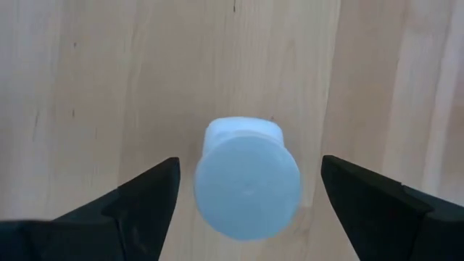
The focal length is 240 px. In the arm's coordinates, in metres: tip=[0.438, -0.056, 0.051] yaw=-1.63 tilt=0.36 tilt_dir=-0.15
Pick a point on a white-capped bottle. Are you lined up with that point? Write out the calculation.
White-capped bottle: at (246, 186)
Going straight down, the gripper lands at: (255, 169)
Offset right in the picture ≈ -0.007 m
Offset up in the picture ≈ -0.001 m
Picture right, in the arm's axes = (cos(yaw), sin(yaw)) = (cos(-1.63), sin(-1.63)) = (-0.059, -0.998)
Picture up, in the arm's axes = (-sin(yaw), cos(yaw)) = (0.998, -0.059)
Move = offset right × picture right + offset up × picture up = -0.007 × (-0.059, -0.998) + (-0.001) × (0.998, -0.059) = (-0.001, 0.007) m
Target = tip + move = (0.438, -0.056) + (-0.001, 0.007) = (0.437, -0.049) m
Distance to move = √((-0.001)² + 0.007²) = 0.007 m
Lined up (within 0.02 m)? 0.007 < 0.02, so yes
